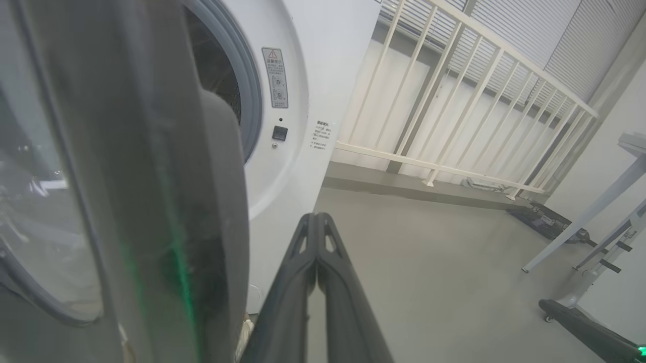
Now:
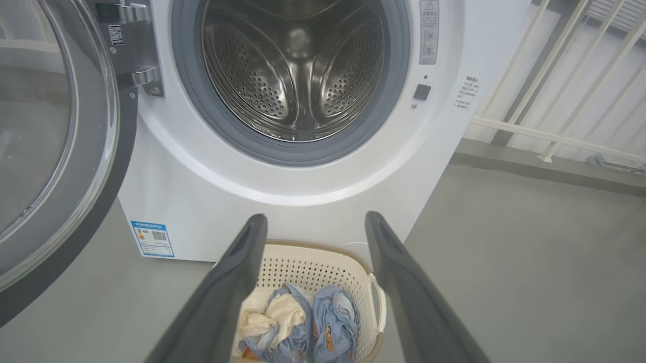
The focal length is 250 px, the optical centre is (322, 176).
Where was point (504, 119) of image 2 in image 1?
[394, 151]
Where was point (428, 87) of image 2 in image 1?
[285, 129]
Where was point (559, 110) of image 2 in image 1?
[435, 143]
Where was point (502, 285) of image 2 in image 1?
[391, 306]
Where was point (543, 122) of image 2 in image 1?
[424, 153]
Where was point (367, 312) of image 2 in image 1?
out of view
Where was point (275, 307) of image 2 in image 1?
out of view
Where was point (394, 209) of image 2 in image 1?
[272, 248]
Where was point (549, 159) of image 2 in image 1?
[431, 184]
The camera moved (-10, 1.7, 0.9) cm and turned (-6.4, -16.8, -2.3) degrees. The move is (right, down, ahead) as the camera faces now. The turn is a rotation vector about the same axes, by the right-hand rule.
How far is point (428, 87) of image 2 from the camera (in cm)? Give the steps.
In image 1: (285, 129)
Lens distortion: small
Without the rotation = (285, 129) rotated by (6.4, 16.8, 2.3) degrees = (361, 99)
Parallax in x = 361 - 428 = -67 px
Pixels from centre = 361 - 322 = 39 px
Depth = (focal length × move right - pixels from centre × move ahead) / parallax = (250 × (-10) - 39 × 0.9) / (-67) = (-2500 - 35.1) / (-67) = -2535.1 / (-67) = 37.8 cm
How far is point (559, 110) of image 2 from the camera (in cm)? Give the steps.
In image 1: (435, 143)
Lens distortion: too large to triangulate
Depth by eye ≈ 124.4 cm
